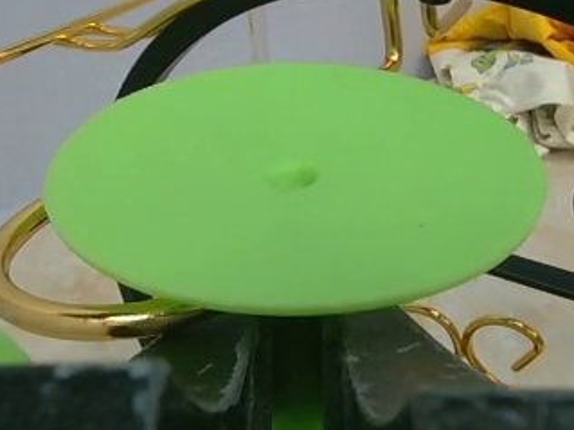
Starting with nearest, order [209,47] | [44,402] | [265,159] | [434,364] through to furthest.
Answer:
[44,402]
[434,364]
[265,159]
[209,47]

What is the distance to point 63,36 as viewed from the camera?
0.780ft

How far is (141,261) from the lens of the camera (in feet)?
0.289

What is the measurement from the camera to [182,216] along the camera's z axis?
9.6 cm

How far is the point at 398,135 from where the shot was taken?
11.2 cm

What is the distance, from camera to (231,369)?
7.8cm

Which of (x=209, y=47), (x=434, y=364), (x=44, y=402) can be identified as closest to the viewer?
(x=44, y=402)

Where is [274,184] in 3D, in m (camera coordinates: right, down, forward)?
(-0.002, -0.005, 0.102)

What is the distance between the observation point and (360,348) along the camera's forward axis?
8.6 cm

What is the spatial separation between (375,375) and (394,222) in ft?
0.079

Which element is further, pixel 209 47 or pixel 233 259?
pixel 209 47

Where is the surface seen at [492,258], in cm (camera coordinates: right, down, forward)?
(2.5, 0.5, 8.6)

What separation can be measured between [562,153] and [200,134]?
56.8 cm

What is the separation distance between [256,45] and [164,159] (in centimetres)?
53.8

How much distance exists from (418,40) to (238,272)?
708 mm

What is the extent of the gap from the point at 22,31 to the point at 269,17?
0.717 ft

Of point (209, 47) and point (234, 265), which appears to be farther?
point (209, 47)

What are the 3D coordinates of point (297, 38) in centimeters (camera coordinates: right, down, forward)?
(1.0, -16.8, 65.8)

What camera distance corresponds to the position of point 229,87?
131mm

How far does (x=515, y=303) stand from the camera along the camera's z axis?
18.86 inches

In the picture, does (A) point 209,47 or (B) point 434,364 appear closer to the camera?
(B) point 434,364

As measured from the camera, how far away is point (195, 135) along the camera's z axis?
0.377ft

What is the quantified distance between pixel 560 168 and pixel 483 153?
0.541 m
